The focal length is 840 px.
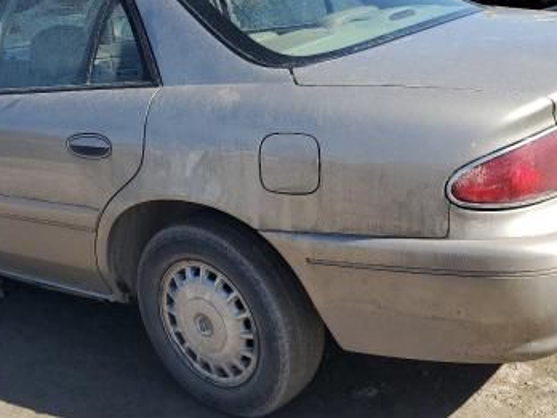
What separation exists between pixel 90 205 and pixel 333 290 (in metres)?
1.02

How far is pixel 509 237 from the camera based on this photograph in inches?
89.5

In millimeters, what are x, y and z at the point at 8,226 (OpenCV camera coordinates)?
(-1102, 72, 3395)

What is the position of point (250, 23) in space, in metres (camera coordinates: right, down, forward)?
(-0.10, -0.64, 2.88)

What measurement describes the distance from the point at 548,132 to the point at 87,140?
1.55 m

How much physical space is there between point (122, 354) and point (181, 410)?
0.56 meters

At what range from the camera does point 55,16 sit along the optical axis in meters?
3.27

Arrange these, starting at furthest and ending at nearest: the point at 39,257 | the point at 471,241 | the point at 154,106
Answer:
the point at 39,257 → the point at 154,106 → the point at 471,241

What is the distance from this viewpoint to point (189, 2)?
2885mm

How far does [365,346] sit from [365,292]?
8.6 inches

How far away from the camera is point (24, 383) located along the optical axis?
3.39m

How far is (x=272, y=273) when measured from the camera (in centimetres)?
266

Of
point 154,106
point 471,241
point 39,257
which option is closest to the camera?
point 471,241

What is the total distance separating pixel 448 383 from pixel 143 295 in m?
1.17

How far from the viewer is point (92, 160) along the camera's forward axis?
296 centimetres

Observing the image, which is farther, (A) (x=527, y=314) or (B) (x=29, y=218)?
(B) (x=29, y=218)

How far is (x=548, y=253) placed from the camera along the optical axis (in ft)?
7.46

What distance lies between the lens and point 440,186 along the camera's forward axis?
7.48ft

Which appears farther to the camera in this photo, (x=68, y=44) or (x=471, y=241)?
(x=68, y=44)

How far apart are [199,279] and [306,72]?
0.80m

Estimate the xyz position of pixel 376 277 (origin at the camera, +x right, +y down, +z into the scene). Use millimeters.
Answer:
(281, 197, 2435)

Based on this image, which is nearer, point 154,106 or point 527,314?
point 527,314

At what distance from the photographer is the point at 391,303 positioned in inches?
96.9
